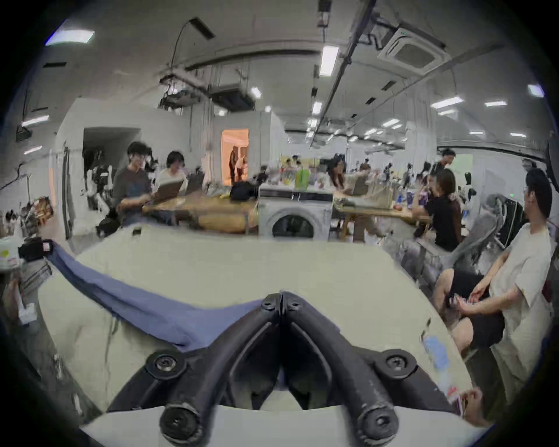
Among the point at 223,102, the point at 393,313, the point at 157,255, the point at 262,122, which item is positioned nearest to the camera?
the point at 393,313

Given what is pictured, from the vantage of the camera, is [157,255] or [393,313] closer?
[393,313]

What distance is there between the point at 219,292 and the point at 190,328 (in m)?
0.20

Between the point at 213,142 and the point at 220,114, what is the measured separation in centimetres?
114.3

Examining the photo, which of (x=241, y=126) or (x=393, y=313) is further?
(x=241, y=126)

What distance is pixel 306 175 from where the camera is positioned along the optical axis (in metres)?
1.17

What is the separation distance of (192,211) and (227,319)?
0.90 metres

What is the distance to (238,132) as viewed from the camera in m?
5.43

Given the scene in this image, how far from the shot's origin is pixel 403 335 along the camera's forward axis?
0.37m

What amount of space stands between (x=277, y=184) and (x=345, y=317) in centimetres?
105.9

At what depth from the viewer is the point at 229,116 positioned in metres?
5.16

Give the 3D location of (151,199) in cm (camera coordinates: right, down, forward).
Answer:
(-104.3, -19.8, 107.9)

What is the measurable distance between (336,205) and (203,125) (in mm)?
6231

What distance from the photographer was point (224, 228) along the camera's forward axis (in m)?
1.44

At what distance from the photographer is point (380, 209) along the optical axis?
3.801 feet

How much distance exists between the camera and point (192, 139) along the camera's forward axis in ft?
16.75

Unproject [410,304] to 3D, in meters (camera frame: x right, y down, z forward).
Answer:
(0.542, 0.333, 0.491)

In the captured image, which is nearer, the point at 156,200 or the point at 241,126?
the point at 156,200

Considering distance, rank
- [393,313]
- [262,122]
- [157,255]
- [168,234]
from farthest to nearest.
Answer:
[262,122]
[168,234]
[157,255]
[393,313]

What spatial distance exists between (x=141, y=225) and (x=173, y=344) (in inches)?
49.46

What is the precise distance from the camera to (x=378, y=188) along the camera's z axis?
1127 mm

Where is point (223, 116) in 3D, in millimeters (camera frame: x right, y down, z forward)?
(-2115, -4034, 5137)

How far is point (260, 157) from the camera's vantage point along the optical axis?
5.83m
